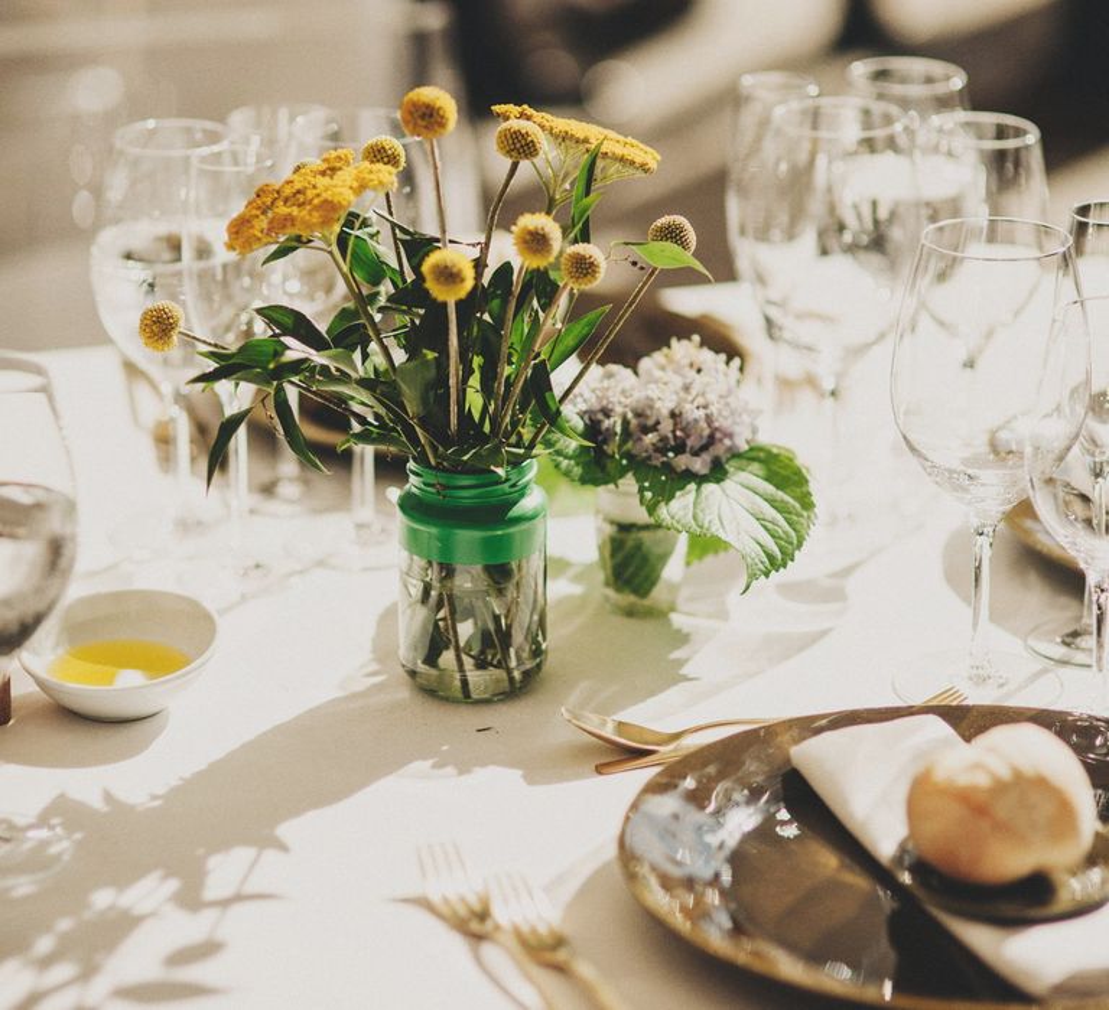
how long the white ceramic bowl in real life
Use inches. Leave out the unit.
3.7
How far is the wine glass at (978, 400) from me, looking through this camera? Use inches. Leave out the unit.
40.9
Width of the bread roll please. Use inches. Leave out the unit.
2.8
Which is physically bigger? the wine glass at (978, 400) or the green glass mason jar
wine glass
